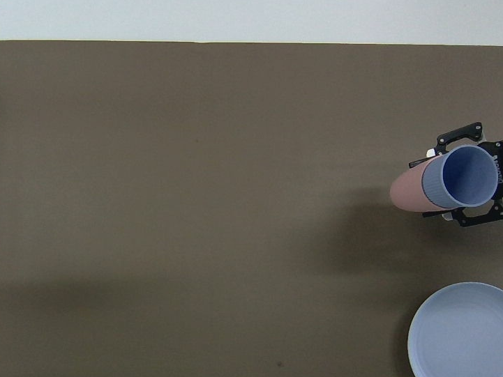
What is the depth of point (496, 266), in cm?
85.0
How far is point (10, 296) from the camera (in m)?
0.845
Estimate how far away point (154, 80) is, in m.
0.890
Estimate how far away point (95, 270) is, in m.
0.853
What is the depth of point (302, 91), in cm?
89.1
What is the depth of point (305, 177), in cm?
87.5
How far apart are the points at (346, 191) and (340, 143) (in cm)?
9.2
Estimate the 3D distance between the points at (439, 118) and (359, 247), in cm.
28.9
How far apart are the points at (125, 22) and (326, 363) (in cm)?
73.3
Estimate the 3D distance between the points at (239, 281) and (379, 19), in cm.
56.8
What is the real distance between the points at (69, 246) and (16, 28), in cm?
43.3
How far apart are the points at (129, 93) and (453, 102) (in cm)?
60.3
